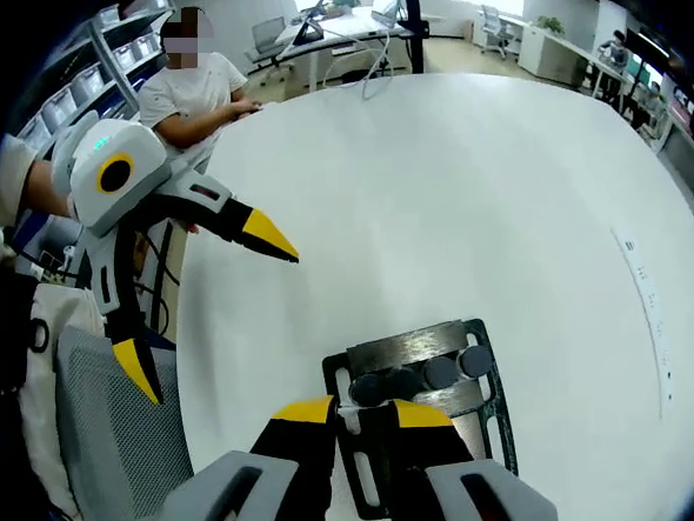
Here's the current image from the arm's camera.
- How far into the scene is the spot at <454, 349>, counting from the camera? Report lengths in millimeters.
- It's roughly 144 millimeters from the lens.
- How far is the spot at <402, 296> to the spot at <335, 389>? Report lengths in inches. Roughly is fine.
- 4 inches or so.
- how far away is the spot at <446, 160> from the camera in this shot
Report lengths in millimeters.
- Maybe 282 millimeters.
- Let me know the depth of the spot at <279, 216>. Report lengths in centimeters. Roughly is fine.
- Its depth is about 29 centimeters.
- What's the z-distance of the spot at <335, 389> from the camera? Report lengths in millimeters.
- The spot at <335, 389> sits about 182 millimeters away.
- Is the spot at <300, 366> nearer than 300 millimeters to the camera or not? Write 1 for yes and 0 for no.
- 1
